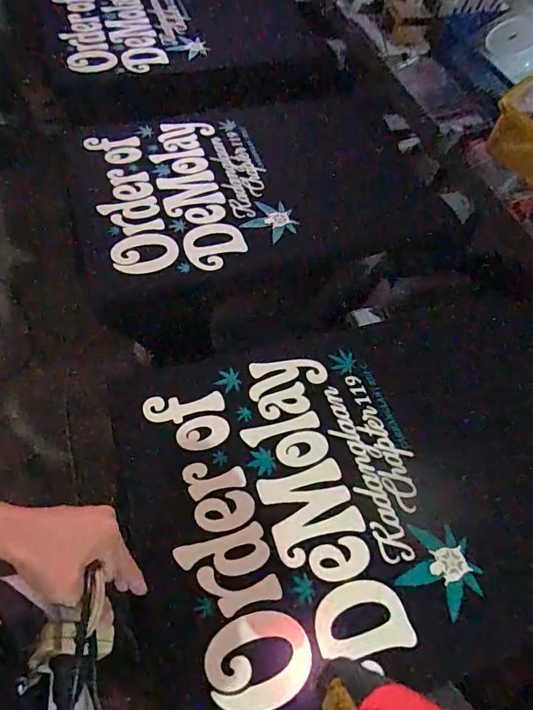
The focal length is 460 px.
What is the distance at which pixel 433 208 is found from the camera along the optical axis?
2.900 feet

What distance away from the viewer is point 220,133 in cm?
88.1

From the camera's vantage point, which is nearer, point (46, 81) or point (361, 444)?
point (361, 444)

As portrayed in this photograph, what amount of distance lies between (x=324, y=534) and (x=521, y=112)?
76.6cm

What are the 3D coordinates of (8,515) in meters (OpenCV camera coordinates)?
(-0.217, 0.134, 0.373)

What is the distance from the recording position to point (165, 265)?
2.334 ft

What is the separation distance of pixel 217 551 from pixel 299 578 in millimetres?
92

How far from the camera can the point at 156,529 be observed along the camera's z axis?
0.511 meters

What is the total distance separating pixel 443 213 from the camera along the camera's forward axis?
2.859ft

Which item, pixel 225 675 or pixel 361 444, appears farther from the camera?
pixel 361 444

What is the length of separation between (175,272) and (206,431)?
0.887 ft

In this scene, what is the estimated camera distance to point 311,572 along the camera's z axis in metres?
0.517

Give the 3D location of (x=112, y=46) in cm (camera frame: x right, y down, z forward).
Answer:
(-35.4, -70.1, 98.6)

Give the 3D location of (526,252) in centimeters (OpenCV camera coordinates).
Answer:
(41.7, -16.9, 79.3)

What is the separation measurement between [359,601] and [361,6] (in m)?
1.411

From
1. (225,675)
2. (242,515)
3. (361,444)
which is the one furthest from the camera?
(361,444)

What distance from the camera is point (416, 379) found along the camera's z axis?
2.650 feet

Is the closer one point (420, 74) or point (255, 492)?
point (255, 492)

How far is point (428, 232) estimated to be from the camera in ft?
2.855

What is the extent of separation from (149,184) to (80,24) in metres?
0.633

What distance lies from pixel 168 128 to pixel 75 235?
1.040 feet

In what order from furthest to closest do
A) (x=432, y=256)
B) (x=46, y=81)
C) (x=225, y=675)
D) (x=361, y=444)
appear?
1. (x=46, y=81)
2. (x=432, y=256)
3. (x=361, y=444)
4. (x=225, y=675)

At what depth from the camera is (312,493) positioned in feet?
1.832
